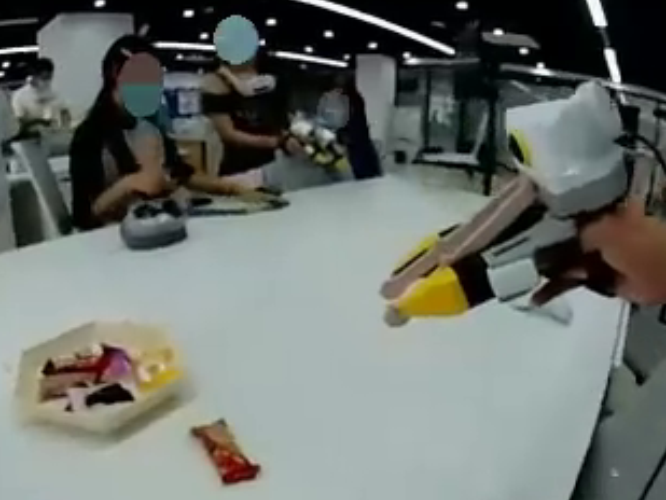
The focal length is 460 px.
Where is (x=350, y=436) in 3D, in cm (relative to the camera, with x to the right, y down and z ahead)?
(2.2, 18.3, 42.8)

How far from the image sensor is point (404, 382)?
0.531 meters

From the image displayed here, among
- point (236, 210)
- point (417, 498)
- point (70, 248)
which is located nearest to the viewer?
point (417, 498)

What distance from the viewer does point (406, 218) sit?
1.356m

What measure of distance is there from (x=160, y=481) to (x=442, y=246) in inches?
12.03

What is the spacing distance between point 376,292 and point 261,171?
1065 mm

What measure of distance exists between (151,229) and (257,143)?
0.833 meters

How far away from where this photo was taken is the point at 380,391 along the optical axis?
0.511m

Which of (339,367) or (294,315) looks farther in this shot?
(294,315)

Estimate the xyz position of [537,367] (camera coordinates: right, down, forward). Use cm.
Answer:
(29.4, 15.1, 58.2)

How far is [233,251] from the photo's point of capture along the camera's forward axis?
0.958m

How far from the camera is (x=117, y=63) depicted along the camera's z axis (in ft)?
4.189

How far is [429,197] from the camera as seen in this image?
5.696ft

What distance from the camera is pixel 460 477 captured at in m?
0.381

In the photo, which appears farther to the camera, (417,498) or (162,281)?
(162,281)

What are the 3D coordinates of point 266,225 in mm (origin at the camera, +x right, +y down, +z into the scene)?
(-172, -65, 1179)

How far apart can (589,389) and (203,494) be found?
50.7cm

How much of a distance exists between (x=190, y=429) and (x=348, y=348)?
0.251 meters

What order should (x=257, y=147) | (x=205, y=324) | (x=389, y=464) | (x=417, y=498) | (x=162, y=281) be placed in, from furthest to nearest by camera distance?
(x=257, y=147)
(x=162, y=281)
(x=205, y=324)
(x=389, y=464)
(x=417, y=498)

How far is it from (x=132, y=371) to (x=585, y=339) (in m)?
0.689

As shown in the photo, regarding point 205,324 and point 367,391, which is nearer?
point 367,391

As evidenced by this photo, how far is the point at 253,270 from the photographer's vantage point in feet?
2.799

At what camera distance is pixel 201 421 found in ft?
1.406
